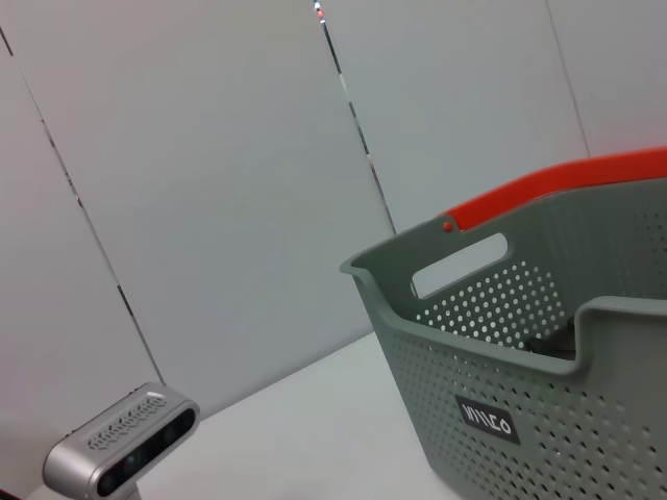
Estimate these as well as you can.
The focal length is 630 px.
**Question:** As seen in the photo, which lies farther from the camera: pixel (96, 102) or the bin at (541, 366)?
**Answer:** That would be pixel (96, 102).

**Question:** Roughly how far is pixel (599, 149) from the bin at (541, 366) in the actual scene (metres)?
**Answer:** Close to 0.347 m.

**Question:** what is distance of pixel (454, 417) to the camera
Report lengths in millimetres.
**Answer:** Roughly 434 mm.

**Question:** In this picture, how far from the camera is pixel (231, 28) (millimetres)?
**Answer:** Around 844 mm.

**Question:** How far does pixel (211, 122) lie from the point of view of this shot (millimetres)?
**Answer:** Roughly 844 mm from the viewpoint.

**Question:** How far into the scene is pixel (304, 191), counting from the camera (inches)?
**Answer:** Estimated at 35.1 in.

